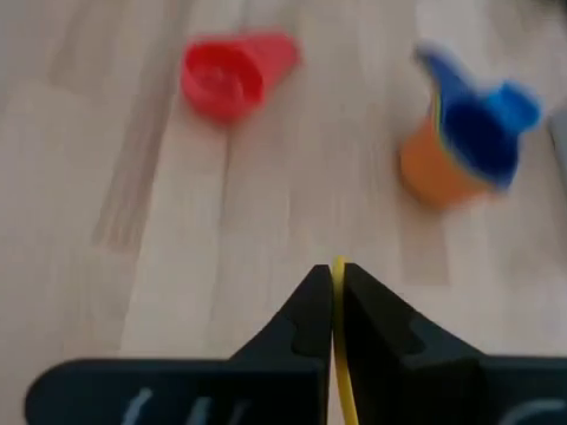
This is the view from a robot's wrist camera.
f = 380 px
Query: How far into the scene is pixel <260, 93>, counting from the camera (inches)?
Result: About 10.7 in
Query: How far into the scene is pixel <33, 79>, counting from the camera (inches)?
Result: About 9.7 in
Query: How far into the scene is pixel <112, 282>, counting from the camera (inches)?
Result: About 8.6 in
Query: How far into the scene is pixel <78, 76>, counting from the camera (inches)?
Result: About 10.1 in
